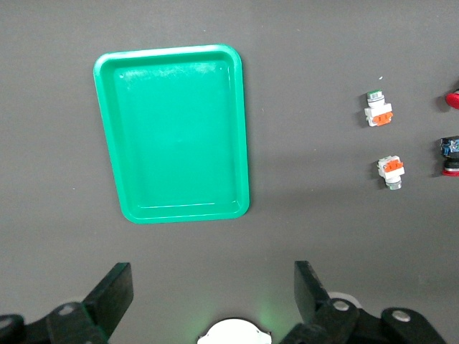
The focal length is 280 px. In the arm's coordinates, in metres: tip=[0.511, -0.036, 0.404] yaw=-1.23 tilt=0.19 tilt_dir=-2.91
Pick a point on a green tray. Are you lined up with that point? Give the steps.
Green tray: at (171, 102)
Where the gripper would land: (230, 150)
Gap right in the picture ≈ -0.112 m
Gap up in the picture ≈ 0.096 m
Picture right, in the arm's axes = (cos(yaw), sin(yaw)) = (cos(-1.23), sin(-1.23)) = (0.334, -0.942)
Picture up, in the arm's axes = (-sin(yaw), cos(yaw)) = (0.942, 0.334)
Move = gap right · picture right + gap up · picture up = -0.112 · (0.334, -0.942) + 0.096 · (0.942, 0.334) = (0.053, 0.138) m
Goal = tip + move = (0.511, -0.036) + (0.053, 0.138) = (0.564, 0.102) m
Distance to move = √(0.053² + 0.138²) = 0.148 m
Lined up (within 0.02 m)? 0.148 ≥ 0.02, so no
